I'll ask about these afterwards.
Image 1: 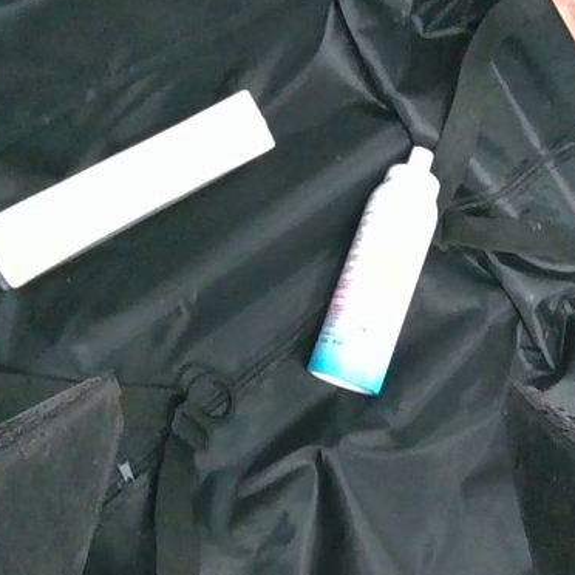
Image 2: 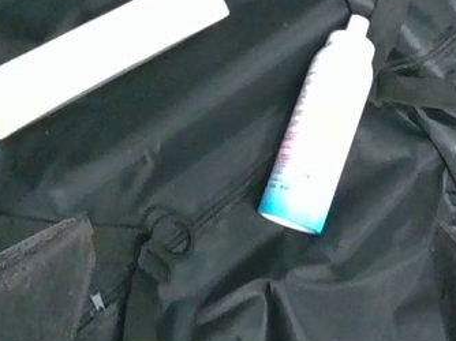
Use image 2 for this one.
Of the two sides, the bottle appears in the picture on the right.
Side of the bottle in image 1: right.
